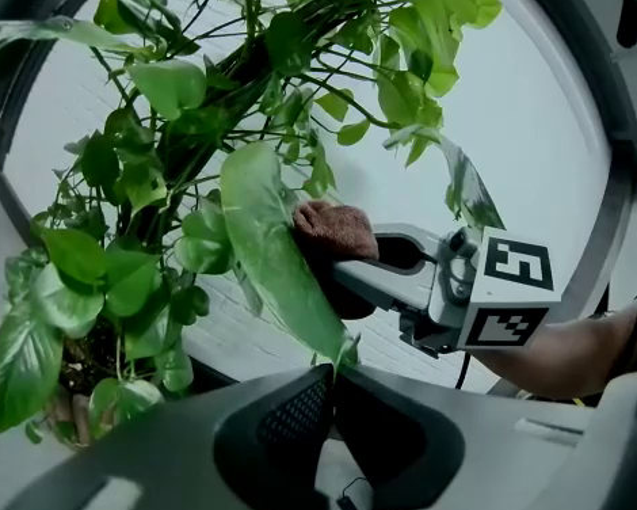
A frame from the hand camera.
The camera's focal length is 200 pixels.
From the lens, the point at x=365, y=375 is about 8.3 cm away.
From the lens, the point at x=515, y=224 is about 73.6 cm away.
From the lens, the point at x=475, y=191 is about 21.3 cm away.
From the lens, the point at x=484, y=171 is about 67.2 cm away.
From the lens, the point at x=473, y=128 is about 62.8 cm away.
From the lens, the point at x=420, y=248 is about 18.1 cm away.
